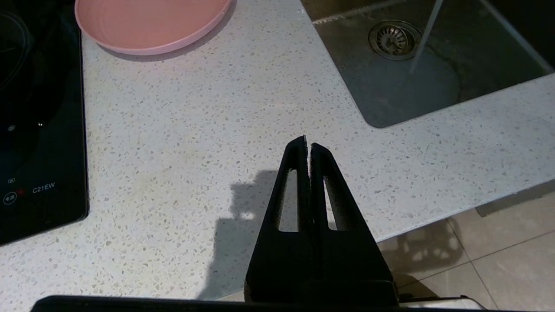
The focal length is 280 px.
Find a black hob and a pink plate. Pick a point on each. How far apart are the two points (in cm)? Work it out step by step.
Black hob: pixel (39, 108), depth ≈ 31.2 cm
Pink plate: pixel (149, 21), depth ≈ 36.3 cm
Difference across the image ≈ 15.9 cm
Depth difference = 36.3 - 31.2 = 5.1 cm
Straight-line distance = √(difference across the image² + depth difference²) = √(15.9² + 5.1²) = 16.7 cm
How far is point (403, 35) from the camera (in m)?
0.62
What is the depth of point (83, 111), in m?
0.31
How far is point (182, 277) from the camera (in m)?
0.24
